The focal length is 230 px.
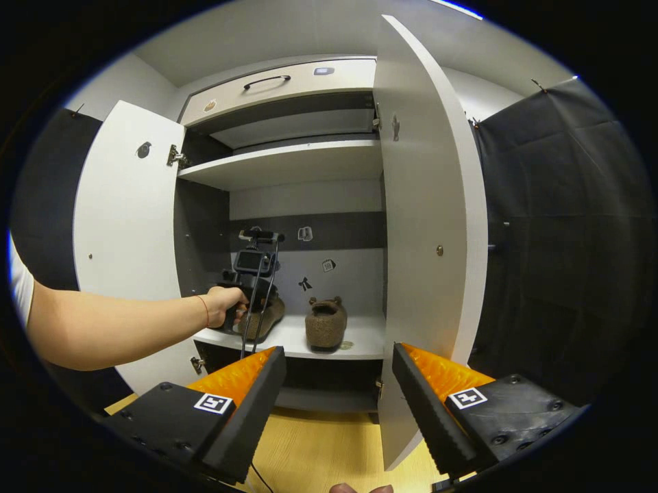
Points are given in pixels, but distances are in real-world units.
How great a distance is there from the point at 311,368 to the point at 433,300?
1.972ft

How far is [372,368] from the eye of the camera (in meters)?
0.58

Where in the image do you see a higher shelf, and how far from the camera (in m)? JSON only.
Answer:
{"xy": [286, 164], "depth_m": 0.475}

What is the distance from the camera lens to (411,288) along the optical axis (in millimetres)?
215

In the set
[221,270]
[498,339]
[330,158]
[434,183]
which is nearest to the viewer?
[434,183]

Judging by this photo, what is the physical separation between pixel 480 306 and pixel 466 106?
1611 millimetres

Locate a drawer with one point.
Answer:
(279, 85)

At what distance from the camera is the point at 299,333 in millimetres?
503

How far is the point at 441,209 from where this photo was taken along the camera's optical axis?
13.6 centimetres

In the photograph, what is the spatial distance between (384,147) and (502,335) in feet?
3.79

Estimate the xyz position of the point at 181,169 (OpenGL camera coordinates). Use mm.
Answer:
(-370, 221, -425)

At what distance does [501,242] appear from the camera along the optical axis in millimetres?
865

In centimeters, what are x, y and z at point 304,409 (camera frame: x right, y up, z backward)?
(-6.4, -44.9, -39.2)

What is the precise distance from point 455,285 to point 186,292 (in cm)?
57.5

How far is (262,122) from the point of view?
489 millimetres

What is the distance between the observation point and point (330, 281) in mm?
689

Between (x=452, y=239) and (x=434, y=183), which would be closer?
(x=452, y=239)

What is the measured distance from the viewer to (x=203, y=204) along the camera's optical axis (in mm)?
559

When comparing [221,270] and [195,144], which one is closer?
[195,144]
